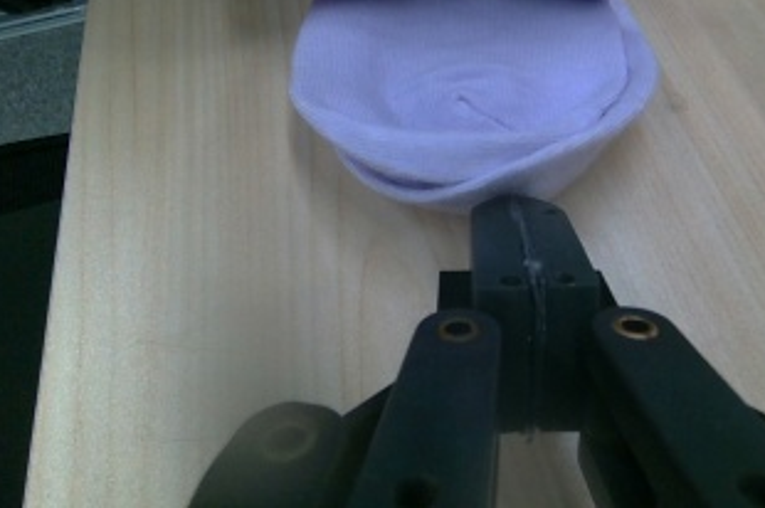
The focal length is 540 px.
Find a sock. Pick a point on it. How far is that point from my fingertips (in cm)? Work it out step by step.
Where the fingertips would meet: at (508, 243), depth ≈ 11.2 cm
Sock: at (475, 102), depth ≈ 10.9 cm
Forward = object depth - fingertip depth = 10.9 - 11.2 = -0.3 cm
Right of the fingertips ≈ -0.7 cm
Down from the fingertips ≈ -2.9 cm
Total distance = sqrt(forward^2 + right^2 + down^2) = sqrt((-0.3)^2 + (-0.7)^2 + (-2.9)^2) = 3.0 cm
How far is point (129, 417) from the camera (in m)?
0.105
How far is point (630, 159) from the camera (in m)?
0.129
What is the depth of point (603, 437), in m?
0.068
